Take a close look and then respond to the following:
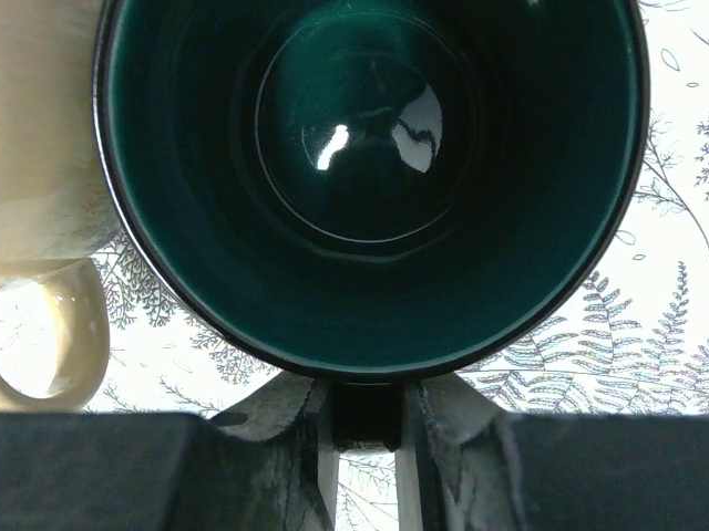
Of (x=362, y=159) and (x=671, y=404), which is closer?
(x=362, y=159)

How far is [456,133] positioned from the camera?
143 millimetres

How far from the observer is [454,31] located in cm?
13.3

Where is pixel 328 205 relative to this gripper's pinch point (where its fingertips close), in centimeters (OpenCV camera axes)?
(-1.2, -3.9, 0.0)

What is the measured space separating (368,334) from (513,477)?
0.073 metres

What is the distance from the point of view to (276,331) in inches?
3.84

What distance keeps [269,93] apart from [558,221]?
89mm

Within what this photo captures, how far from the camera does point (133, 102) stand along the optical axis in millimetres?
91

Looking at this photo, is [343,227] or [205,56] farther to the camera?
[343,227]

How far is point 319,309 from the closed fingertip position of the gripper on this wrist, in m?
0.041

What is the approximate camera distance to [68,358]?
0.143 m

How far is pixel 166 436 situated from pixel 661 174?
0.180m

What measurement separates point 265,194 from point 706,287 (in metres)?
0.159

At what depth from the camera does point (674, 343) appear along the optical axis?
174mm

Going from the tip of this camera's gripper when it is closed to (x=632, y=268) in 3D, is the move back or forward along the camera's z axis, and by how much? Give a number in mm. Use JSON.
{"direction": "forward", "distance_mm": 20}

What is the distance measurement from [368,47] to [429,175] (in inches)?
1.64

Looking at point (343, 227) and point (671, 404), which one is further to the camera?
point (671, 404)

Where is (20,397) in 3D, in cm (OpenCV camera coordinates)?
(-7.8, 3.1, 11.3)

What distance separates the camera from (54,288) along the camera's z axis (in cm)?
14.5

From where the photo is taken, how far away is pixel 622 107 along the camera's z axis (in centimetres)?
8.8

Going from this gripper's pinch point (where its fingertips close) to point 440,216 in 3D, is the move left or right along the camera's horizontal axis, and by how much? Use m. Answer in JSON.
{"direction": "right", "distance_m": 0.022}

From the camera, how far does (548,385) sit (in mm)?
183

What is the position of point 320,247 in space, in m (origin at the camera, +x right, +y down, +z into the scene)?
(-0.010, -0.005, 0.141)

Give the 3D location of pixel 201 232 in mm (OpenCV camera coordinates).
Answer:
(-33, -7, 105)

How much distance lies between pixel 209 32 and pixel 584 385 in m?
0.173

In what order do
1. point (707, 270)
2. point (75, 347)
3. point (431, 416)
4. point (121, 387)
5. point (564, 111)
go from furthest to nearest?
point (121, 387) > point (707, 270) > point (75, 347) > point (564, 111) > point (431, 416)

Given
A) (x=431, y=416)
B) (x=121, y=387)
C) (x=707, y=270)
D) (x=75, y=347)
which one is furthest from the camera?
(x=121, y=387)
